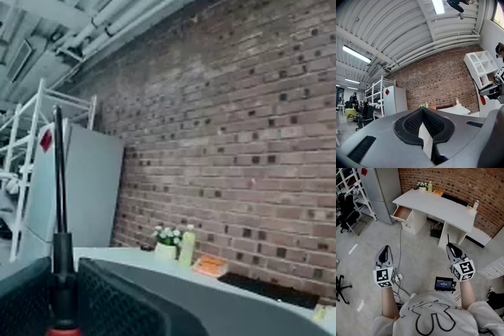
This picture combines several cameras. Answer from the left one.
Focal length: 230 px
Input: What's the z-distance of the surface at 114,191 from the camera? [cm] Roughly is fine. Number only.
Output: 175
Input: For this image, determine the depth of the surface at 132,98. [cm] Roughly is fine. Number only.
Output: 195
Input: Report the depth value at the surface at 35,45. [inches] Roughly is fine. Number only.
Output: 86
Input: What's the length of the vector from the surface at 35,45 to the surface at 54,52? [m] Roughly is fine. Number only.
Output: 0.26
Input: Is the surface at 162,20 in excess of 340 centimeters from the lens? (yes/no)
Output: no
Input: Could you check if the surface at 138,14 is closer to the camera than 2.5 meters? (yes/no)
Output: yes
